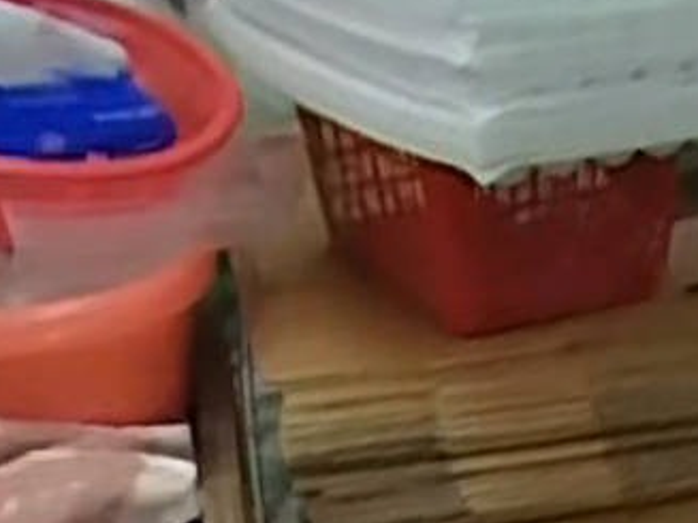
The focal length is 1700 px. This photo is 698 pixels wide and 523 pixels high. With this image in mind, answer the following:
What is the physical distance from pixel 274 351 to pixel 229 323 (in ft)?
0.22

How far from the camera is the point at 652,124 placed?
79.0 cm

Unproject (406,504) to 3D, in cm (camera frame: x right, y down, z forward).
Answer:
(3.0, 12.6, 88.4)

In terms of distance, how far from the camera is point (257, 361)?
0.92 metres

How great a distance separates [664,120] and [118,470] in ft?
1.02

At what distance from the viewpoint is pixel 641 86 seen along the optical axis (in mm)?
788

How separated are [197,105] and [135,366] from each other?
9.22 inches

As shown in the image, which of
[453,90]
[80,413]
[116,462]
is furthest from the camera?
[80,413]

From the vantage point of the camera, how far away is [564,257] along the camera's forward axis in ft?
3.23

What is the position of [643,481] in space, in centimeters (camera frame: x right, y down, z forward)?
(15.6, 11.7, 89.6)

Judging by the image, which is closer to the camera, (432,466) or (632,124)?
(632,124)

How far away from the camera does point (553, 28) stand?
30.39 inches

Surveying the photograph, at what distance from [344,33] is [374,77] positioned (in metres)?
0.04

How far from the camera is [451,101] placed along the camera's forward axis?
2.515 ft

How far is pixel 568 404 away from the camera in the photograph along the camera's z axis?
895 mm

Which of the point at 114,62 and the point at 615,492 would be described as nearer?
the point at 615,492

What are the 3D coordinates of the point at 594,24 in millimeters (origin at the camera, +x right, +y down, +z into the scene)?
(113, -110, 780)

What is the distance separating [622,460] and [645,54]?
0.745ft

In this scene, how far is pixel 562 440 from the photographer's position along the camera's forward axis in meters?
0.89

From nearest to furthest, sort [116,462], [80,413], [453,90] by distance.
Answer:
[453,90], [116,462], [80,413]

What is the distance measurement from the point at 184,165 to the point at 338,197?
8.70 inches

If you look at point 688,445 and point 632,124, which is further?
point 688,445

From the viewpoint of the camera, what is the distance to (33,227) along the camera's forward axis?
893 mm
